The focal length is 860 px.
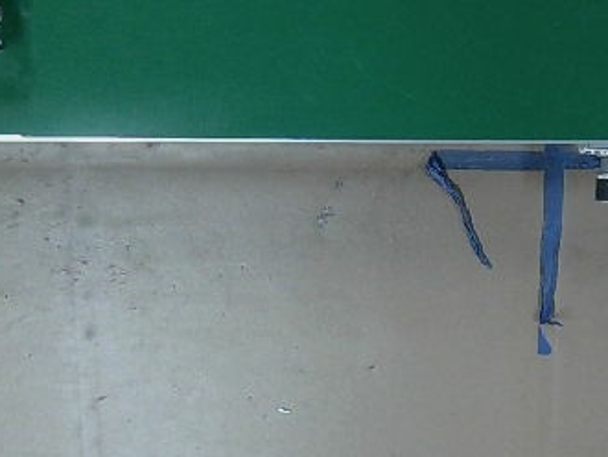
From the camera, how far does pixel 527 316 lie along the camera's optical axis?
43.6 cm

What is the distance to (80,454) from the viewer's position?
1.577 ft

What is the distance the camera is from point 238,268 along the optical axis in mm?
459

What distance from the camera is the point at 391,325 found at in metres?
0.45

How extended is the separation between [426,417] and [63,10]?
261mm

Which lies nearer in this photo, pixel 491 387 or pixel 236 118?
pixel 236 118

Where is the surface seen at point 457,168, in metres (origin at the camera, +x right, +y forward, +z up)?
(0.078, 0.436, 0.031)

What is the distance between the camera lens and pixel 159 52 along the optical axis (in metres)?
0.38

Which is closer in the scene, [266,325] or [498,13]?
[498,13]

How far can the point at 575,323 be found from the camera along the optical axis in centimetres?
43.3

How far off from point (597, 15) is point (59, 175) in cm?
28.1

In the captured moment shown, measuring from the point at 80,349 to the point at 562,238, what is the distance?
263 millimetres

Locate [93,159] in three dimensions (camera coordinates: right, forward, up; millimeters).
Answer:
(-108, 466, 35)

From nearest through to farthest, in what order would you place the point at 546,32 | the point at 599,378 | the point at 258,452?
the point at 546,32 < the point at 599,378 < the point at 258,452

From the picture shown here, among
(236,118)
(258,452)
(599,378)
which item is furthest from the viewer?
(258,452)

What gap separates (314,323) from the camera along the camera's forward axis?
45.5 centimetres

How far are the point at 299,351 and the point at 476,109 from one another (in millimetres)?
167

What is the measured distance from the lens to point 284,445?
1.518 feet

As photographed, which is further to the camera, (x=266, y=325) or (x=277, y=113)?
(x=266, y=325)

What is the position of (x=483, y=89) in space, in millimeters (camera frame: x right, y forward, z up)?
(76, 363, 59)

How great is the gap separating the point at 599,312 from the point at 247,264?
0.19 meters

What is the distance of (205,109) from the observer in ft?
1.25

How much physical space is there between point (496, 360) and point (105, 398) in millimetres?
211
